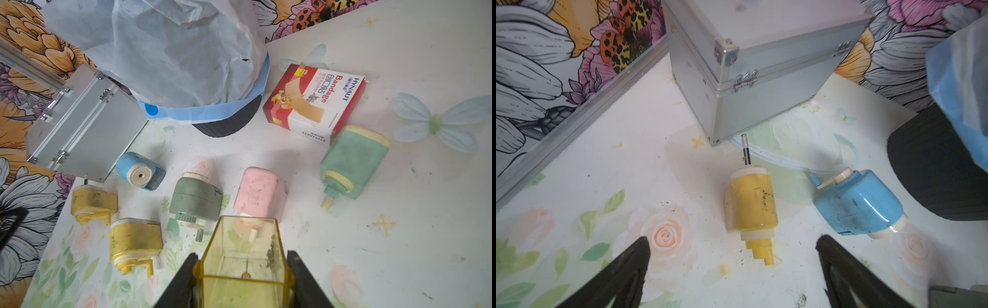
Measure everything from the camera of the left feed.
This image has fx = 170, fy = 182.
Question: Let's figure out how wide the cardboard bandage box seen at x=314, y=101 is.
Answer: approx. 132mm

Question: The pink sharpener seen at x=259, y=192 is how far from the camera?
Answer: approx. 227mm

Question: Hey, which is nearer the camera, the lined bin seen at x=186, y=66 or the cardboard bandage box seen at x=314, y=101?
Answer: the lined bin

